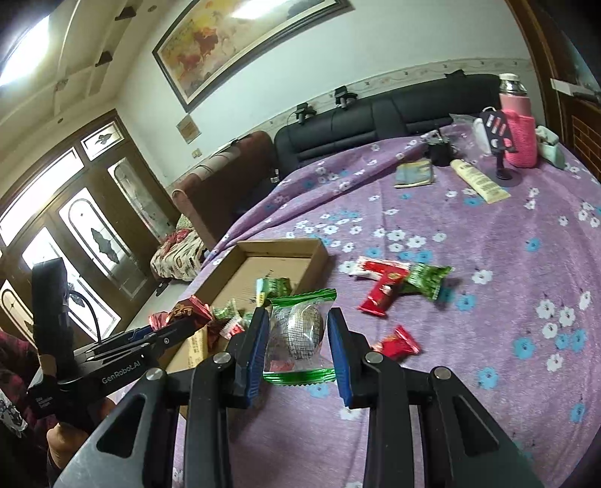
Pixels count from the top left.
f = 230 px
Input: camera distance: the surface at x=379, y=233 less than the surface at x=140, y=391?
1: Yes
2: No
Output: 2
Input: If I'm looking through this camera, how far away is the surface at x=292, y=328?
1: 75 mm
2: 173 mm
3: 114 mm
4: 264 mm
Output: 3
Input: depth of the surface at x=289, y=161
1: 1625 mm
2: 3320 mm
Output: 1
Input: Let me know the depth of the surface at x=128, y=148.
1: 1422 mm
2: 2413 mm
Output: 2
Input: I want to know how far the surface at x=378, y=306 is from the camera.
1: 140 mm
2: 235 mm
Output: 2
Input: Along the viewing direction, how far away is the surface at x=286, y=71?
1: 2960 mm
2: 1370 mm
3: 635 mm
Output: 2
